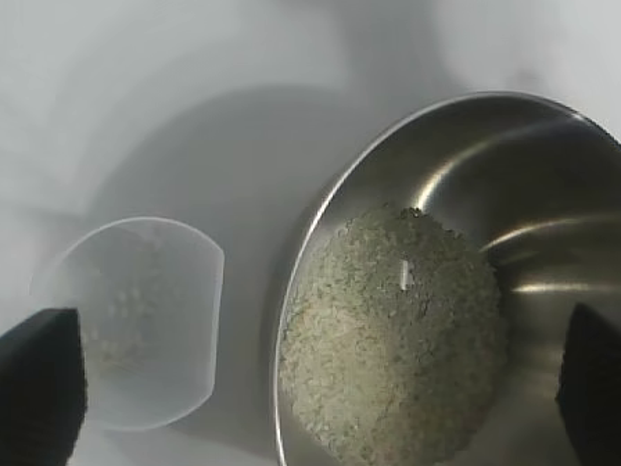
Query: Less than 63 centimetres between the lens and the spot at (103, 312)?
Result: Yes
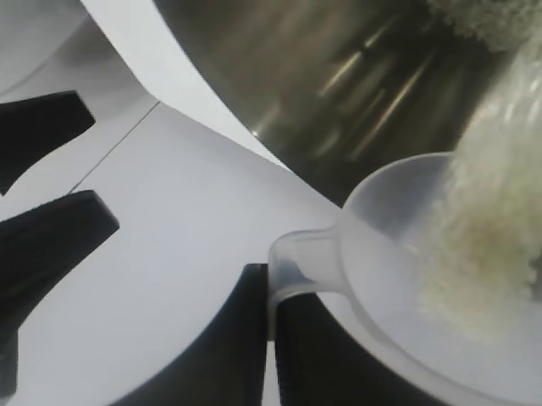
Query: Less than 10 centimetres between the lens and the spot at (69, 213)?
Result: No
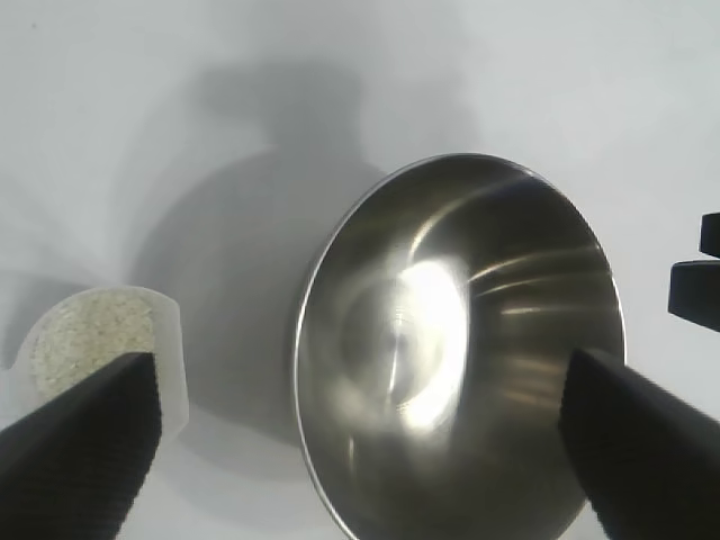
Query: Less than 80 centimetres between the lens and the spot at (405, 26)?
Result: Yes
